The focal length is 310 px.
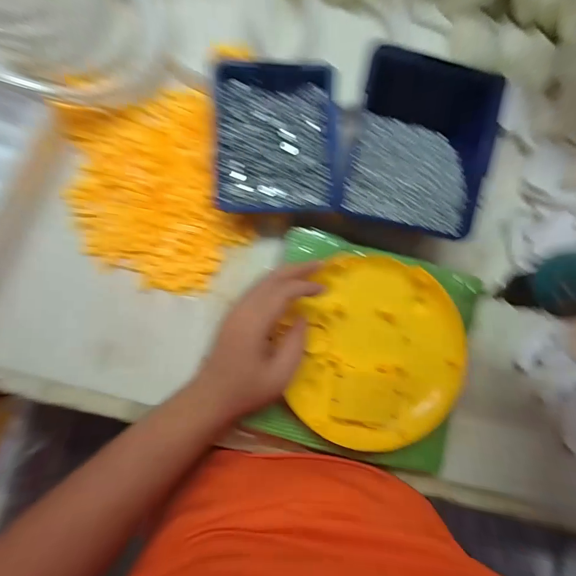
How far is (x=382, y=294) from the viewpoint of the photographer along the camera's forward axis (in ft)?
1.040

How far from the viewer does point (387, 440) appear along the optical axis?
0.299 meters

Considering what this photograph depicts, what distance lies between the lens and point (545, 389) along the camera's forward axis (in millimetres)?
348

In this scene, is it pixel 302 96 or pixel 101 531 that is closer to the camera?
pixel 101 531

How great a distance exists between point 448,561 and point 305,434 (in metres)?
0.143

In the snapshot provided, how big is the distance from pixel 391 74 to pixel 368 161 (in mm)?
157

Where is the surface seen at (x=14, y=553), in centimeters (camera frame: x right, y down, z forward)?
(-19.9, 19.3, 22.2)

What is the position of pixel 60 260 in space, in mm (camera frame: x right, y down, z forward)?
(-240, -29, 322)

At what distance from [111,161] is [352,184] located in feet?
0.814

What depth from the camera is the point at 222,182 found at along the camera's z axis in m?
0.297

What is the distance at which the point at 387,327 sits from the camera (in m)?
0.318

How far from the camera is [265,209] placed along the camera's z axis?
30.5 cm

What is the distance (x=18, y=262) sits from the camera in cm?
30.2

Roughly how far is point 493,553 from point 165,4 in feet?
3.641

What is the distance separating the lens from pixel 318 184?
309 millimetres

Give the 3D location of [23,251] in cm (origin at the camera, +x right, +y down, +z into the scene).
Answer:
(-26.3, -3.6, 30.4)

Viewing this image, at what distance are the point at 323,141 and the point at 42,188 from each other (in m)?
0.284

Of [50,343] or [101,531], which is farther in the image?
[50,343]

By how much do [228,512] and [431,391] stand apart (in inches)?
8.50

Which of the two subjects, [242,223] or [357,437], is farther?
[242,223]

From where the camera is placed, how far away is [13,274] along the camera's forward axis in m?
0.301
